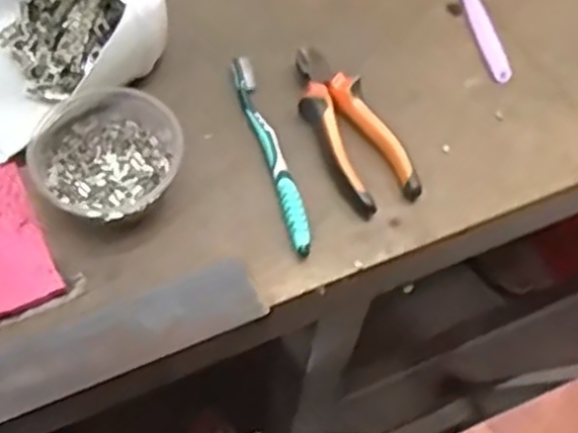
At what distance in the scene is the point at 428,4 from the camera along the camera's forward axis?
2.176 feet

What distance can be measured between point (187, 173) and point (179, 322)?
0.124 m

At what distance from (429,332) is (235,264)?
68.8 centimetres

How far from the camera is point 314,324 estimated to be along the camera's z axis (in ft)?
1.951

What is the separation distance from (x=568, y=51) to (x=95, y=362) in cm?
45.5

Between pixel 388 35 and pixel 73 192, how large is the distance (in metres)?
0.292

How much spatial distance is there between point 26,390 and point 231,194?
199 millimetres

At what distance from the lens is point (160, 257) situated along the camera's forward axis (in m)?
0.527

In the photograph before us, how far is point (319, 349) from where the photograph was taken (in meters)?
0.664

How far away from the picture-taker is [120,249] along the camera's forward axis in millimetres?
530

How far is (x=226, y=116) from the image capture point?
0.584 meters

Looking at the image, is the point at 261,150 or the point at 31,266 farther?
the point at 261,150

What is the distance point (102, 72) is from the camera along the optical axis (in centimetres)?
54.1

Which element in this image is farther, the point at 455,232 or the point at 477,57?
the point at 477,57

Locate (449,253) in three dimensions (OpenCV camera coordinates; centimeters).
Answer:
(11.9, 2.8, 58.4)

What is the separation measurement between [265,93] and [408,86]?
112mm

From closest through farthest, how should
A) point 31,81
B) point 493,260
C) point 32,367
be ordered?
point 32,367, point 31,81, point 493,260

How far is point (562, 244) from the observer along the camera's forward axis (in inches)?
49.36

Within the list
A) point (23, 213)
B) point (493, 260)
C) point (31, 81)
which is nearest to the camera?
point (23, 213)

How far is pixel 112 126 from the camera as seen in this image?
0.553 m

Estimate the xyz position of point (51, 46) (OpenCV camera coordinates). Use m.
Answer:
(-0.191, -0.138, 0.589)

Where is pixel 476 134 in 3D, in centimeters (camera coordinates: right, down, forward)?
(14.2, -6.3, 59.7)

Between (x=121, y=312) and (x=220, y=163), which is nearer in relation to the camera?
(x=121, y=312)
